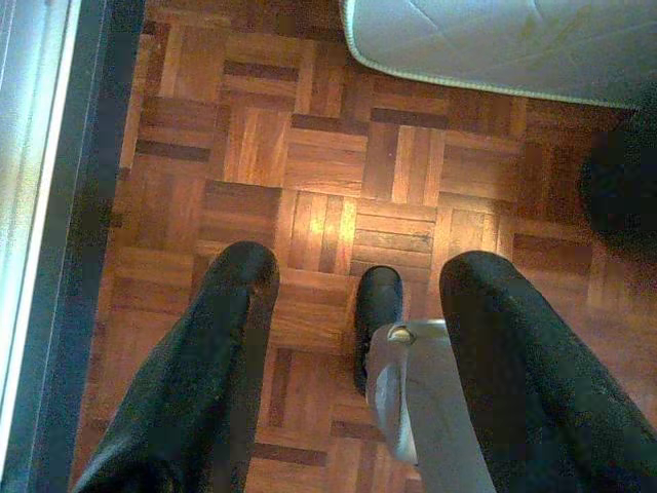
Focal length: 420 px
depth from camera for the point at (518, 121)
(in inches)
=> Approx. 25.6 in.
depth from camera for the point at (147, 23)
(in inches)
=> Approx. 26.1 in.
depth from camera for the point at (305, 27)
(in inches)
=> Approx. 25.9 in.
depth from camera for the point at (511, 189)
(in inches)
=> Approx. 25.6 in.
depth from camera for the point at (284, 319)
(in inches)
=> Approx. 25.4 in.
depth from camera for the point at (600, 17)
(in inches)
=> Approx. 17.7 in.
